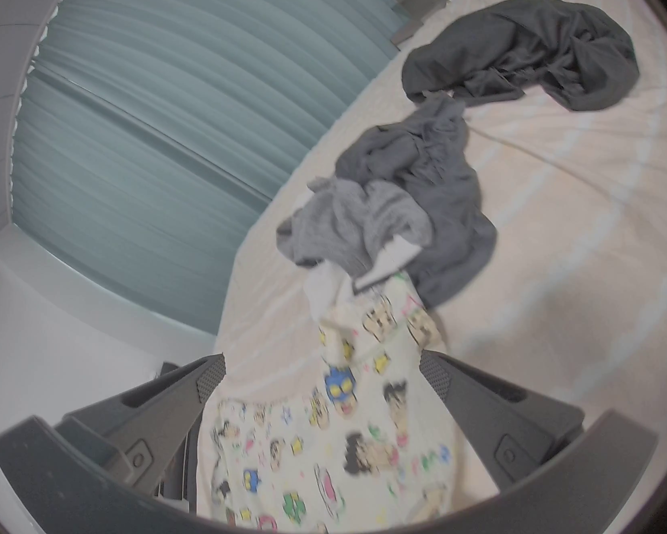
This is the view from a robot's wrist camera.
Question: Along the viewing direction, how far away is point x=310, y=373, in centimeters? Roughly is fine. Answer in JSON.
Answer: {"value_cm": 27}

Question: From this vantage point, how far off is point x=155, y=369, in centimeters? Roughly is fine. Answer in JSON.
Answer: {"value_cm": 146}

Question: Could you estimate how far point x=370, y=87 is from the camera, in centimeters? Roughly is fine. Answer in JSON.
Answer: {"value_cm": 72}

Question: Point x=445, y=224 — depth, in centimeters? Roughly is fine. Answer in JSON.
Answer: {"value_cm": 17}

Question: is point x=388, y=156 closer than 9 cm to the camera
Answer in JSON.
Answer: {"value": false}

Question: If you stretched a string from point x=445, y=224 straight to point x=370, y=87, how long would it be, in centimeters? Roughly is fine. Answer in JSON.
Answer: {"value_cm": 92}

